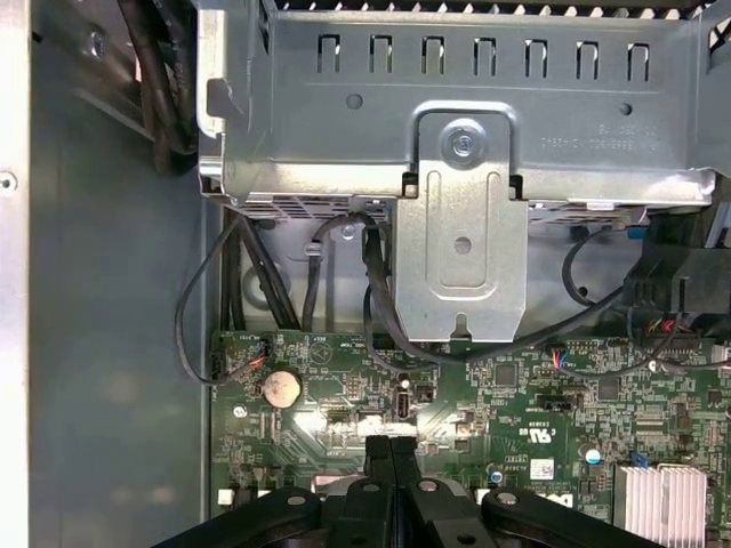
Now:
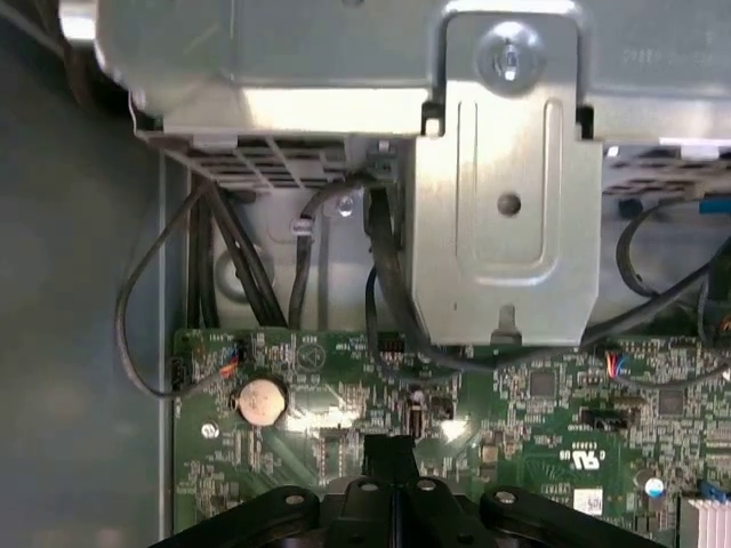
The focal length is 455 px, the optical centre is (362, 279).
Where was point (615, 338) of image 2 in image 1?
[562, 338]
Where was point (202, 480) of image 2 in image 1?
[234, 451]
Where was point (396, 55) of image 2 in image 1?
[384, 141]
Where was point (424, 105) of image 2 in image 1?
[404, 174]
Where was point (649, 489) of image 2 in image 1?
[589, 457]
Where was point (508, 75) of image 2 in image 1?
[462, 154]
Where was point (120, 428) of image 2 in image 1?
[177, 406]
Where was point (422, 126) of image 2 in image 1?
[402, 189]
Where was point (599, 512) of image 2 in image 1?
[550, 477]
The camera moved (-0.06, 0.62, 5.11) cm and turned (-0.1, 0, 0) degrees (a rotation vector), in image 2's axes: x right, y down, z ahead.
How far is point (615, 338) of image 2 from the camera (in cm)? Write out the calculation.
Match in image 1: (562, 338)
Lens distortion: small
Corrected for the turn = (562, 338) rotated by (0.1, 0, 0) degrees = (562, 337)
Parallax in x = 562 − 615 = -53 px
Pixels from centre = 562 − 362 = 200 px
Depth = (focal length × move right − pixels from centre × move ahead) / parallax = (455 × (-0.06) − 200 × 5.11) / (-53) = (-27.3 − 1022) / (-53) = -1049.3 / (-53) = 19.8 cm
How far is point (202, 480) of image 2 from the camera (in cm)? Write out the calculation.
Match in image 1: (234, 451)
Lens distortion: small
Corrected for the turn = (234, 451) rotated by (0.1, 0, 0) degrees = (234, 450)
Parallax in x = 234 − 202 = 32 px
Pixels from centre = 234 − 362 = -128 px
Depth = (focal length × move right − pixels from centre × move ahead) / parallax = (455 × (-0.06) − (-128) × 5.11) / 32 = (-27.3 − (-654.08)) / 32 = 626.78 / 32 = 19.6 cm
